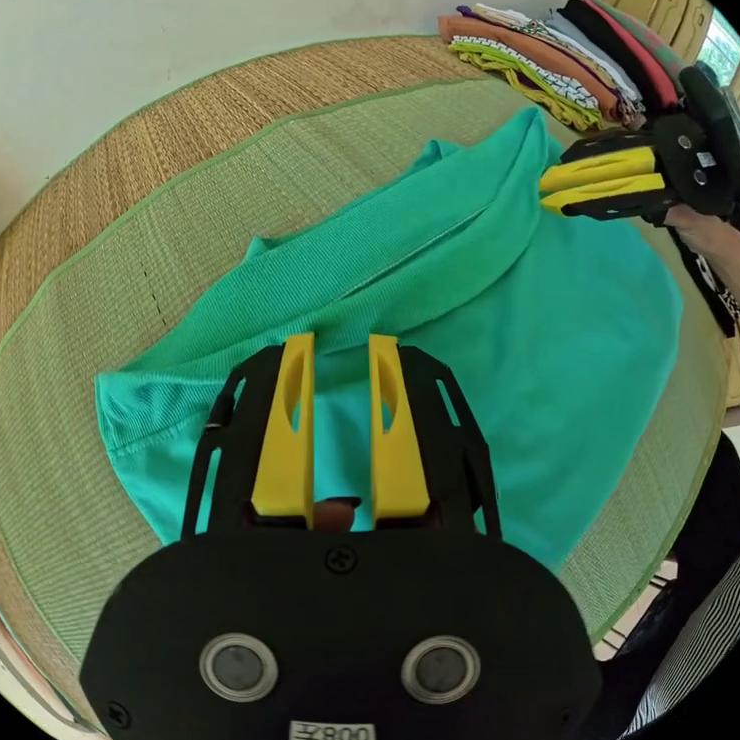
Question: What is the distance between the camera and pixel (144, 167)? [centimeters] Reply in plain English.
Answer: Pixel (144, 167) sits about 27 centimetres away.

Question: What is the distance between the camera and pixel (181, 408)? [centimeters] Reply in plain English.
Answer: Pixel (181, 408) sits about 20 centimetres away.

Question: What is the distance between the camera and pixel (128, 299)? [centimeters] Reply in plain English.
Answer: Pixel (128, 299) sits about 24 centimetres away.

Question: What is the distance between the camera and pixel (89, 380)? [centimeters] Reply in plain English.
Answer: Pixel (89, 380) sits about 22 centimetres away.

